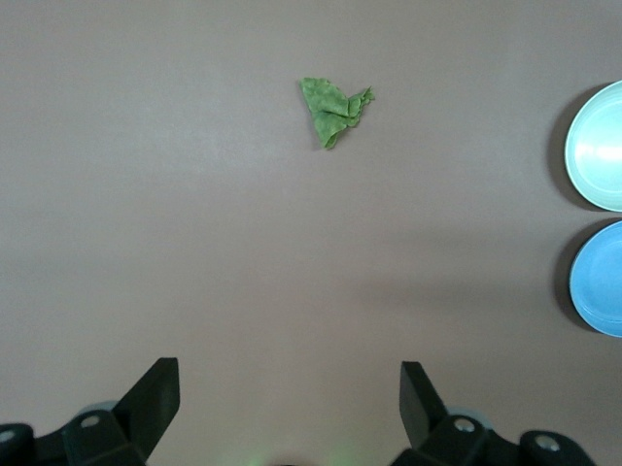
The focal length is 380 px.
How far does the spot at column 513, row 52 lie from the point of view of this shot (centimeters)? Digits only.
57.5
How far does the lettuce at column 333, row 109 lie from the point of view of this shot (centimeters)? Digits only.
58.2
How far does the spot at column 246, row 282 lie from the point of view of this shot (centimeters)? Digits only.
64.6
